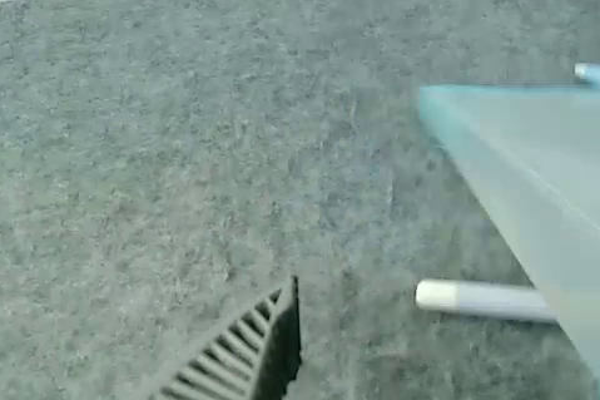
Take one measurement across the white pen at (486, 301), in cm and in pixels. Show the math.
Physical size ≈ 1.2 cm
Endpoints: (485, 316), (488, 283)
Size in pixels = sqrt((488 - 485)^2 + (316 - 283)^2) = 33 px
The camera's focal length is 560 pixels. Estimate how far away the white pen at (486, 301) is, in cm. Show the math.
Depth = focal length * physical size / size in pixels = 560 * 1.2 / 33 = 20.4 cm
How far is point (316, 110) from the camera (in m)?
0.276
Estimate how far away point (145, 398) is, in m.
0.090
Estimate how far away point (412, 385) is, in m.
0.206
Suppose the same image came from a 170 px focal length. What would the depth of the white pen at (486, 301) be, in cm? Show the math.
Depth = focal length * physical size / size in pixels = 170 * 1.2 / 33 = 6.2 cm
